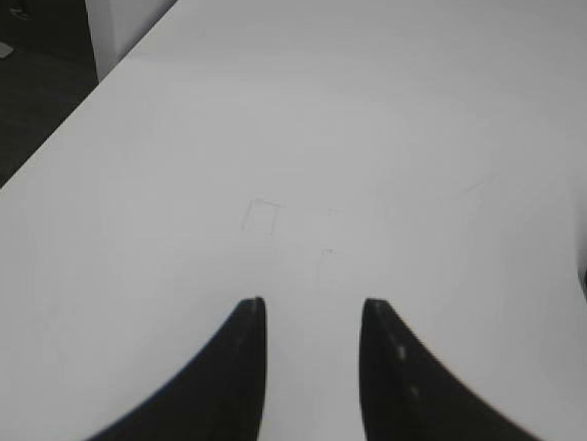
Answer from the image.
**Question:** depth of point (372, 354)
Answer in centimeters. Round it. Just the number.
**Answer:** 10

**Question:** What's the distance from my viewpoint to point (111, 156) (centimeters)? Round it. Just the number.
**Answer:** 42

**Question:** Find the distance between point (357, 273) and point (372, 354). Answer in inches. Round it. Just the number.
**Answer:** 11

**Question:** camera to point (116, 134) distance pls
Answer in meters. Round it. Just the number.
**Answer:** 0.44

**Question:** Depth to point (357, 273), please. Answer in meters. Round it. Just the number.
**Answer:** 0.37

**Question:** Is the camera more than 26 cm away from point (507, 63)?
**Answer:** Yes.

